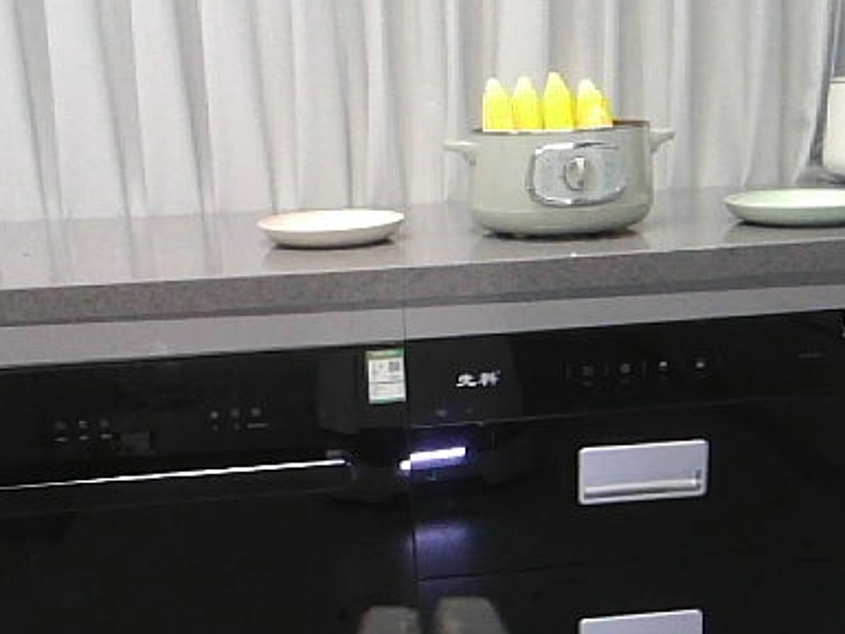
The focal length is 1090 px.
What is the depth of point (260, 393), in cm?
128.6
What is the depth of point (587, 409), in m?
1.337
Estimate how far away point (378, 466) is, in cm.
132.9
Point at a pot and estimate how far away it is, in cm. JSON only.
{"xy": [543, 185], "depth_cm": 133.7}
